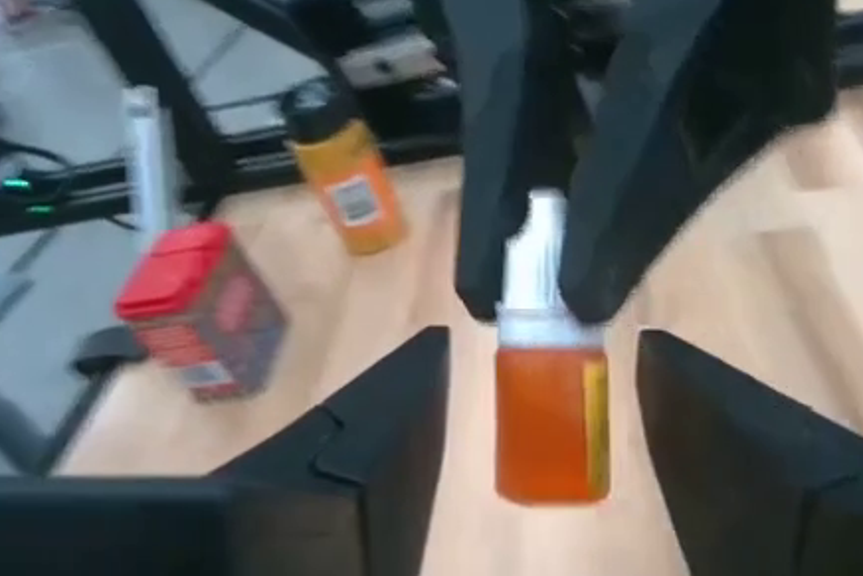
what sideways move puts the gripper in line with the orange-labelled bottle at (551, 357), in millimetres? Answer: 2 millimetres left
